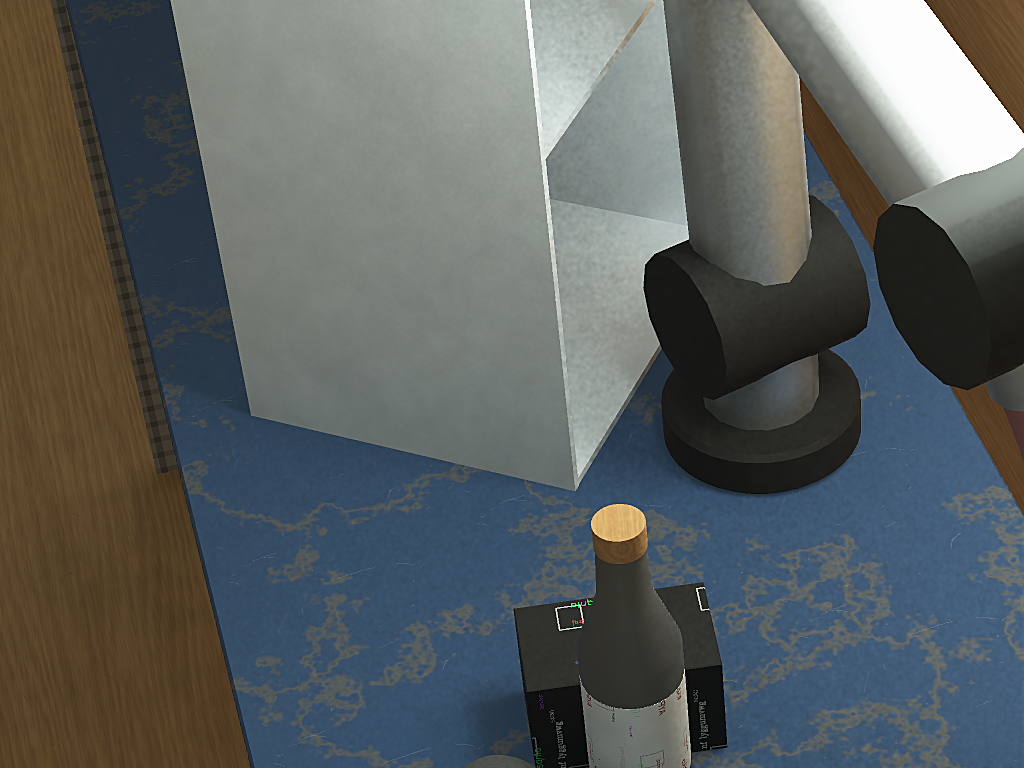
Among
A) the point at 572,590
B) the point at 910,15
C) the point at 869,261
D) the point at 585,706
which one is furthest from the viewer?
the point at 869,261

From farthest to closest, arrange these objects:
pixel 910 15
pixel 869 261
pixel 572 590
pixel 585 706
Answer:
pixel 869 261
pixel 572 590
pixel 585 706
pixel 910 15

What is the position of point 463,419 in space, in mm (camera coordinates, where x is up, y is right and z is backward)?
(-24, -32, -1993)

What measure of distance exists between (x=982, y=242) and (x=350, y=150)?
1.753 feet

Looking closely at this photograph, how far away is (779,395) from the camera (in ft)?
6.404

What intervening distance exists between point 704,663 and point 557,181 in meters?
0.565

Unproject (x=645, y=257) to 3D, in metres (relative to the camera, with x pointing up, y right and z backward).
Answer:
(0.092, 0.097, -2.169)

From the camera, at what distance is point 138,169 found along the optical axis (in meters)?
2.321

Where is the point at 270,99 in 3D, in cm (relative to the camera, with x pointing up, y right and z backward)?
(18.0, -15.2, -187.9)

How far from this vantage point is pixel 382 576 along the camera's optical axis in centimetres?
194.6

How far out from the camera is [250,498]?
79.35 inches

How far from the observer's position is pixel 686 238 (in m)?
2.181

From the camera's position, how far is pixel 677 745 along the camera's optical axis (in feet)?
5.618

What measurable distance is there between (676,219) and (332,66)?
1.414 feet

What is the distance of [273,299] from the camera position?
1996 millimetres

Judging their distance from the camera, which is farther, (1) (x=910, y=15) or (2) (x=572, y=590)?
(2) (x=572, y=590)

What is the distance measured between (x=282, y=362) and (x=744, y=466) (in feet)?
1.072

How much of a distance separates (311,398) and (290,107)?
0.818ft

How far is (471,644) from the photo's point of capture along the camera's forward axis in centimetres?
189.1

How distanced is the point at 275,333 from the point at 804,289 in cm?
36.7

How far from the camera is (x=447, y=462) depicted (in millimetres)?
2026

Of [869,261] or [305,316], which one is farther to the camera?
[869,261]
